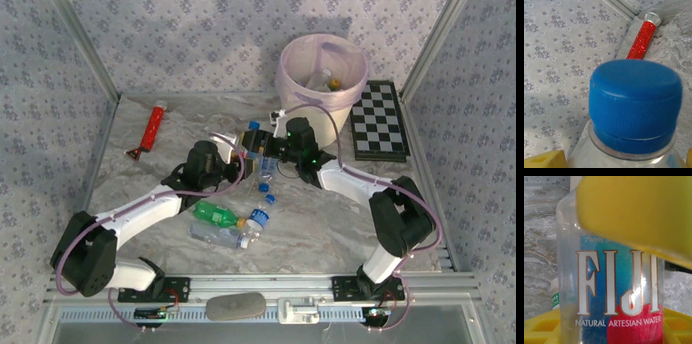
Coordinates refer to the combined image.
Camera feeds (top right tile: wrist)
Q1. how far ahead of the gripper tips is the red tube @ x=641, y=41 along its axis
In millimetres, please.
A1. 436mm

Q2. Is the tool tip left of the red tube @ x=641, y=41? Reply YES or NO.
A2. YES

